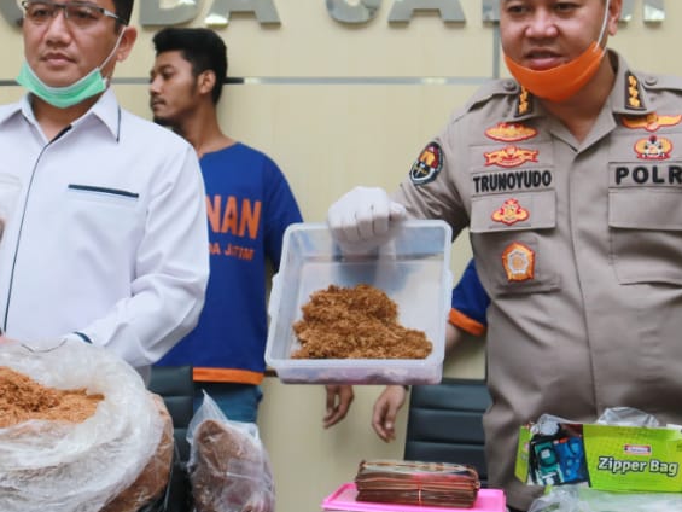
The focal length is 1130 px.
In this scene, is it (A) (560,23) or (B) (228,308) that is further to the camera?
(B) (228,308)

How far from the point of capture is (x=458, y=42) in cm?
373

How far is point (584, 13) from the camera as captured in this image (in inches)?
76.2

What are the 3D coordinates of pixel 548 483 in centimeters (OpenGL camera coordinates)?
(29, -32, -168)

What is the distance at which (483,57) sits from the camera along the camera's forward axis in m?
3.72

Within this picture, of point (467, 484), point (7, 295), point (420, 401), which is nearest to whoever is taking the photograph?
point (467, 484)

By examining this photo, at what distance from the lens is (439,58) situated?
12.2ft

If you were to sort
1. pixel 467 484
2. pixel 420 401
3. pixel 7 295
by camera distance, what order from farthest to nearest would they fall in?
pixel 420 401
pixel 7 295
pixel 467 484

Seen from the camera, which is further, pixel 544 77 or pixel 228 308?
pixel 228 308

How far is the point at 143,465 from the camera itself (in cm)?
121

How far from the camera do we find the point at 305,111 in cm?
376

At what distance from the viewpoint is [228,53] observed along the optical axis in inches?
148

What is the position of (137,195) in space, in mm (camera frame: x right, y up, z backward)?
(-345, 103, -1890)

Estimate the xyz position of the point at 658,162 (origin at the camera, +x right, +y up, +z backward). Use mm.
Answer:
(517, 156, -1958)

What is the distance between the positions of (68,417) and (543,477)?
2.57ft

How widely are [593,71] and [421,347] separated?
0.60m

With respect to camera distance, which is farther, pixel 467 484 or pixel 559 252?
pixel 559 252

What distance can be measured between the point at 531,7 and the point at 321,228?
520mm

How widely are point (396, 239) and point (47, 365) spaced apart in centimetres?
68

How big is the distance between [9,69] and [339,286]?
7.83ft

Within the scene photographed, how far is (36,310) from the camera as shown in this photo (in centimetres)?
185

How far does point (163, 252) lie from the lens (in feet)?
6.06

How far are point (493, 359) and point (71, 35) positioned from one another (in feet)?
3.11
